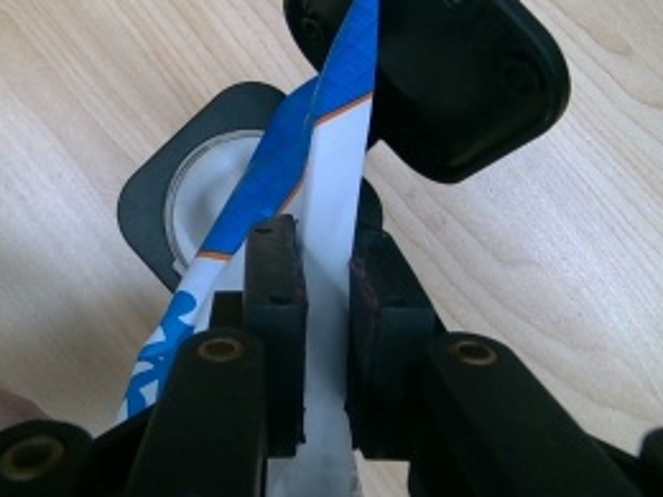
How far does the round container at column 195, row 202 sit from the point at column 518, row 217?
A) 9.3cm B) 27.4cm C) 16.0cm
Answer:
C) 16.0cm
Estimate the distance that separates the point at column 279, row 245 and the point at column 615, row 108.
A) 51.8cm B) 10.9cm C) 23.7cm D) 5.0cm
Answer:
C) 23.7cm
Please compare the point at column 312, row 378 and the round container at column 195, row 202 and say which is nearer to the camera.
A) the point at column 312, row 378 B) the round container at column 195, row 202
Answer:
A) the point at column 312, row 378
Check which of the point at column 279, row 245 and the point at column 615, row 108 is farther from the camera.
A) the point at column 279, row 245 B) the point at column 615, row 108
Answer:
B) the point at column 615, row 108
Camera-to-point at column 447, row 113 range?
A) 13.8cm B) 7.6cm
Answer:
A) 13.8cm
